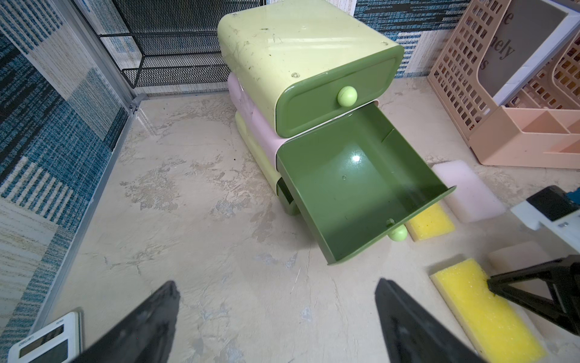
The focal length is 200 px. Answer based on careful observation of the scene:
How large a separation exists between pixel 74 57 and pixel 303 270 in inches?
24.42

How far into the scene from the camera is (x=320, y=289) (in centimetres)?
31.0

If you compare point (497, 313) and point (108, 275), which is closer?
point (497, 313)

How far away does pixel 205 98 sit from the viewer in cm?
57.4

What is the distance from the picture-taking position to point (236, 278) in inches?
12.63

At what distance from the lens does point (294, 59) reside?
236mm

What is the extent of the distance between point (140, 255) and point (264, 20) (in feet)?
1.316

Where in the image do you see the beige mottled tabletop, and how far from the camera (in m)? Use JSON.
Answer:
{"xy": [188, 220], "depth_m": 0.375}

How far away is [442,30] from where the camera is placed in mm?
547

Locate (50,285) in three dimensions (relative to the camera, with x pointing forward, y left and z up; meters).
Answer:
(0.324, 0.368, -0.164)

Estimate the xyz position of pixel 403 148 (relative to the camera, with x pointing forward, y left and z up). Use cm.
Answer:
(32.2, -19.6, 4.2)

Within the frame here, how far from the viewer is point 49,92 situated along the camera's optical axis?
0.380 m

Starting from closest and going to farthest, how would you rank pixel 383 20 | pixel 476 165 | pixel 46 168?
1. pixel 46 168
2. pixel 476 165
3. pixel 383 20

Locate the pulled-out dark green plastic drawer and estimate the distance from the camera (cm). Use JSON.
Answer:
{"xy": [354, 188], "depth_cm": 31.6}

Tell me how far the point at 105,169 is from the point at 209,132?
9.33 inches

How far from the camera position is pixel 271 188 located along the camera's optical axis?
40.9 centimetres

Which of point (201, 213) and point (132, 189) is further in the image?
point (132, 189)

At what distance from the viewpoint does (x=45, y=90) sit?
371 millimetres

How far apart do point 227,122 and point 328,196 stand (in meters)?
0.336
